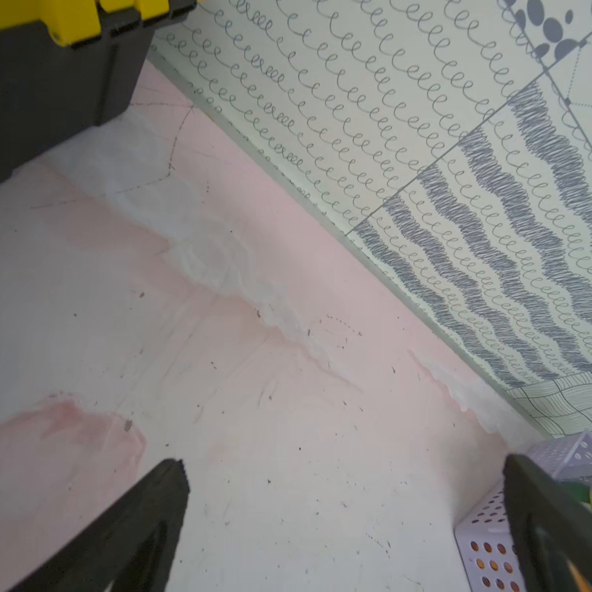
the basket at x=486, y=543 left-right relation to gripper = right
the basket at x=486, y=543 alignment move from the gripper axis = 14.5 cm to the right; 27.9 cm down
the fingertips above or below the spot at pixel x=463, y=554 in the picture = above
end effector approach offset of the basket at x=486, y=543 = 12.9 cm
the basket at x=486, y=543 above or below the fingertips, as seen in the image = below
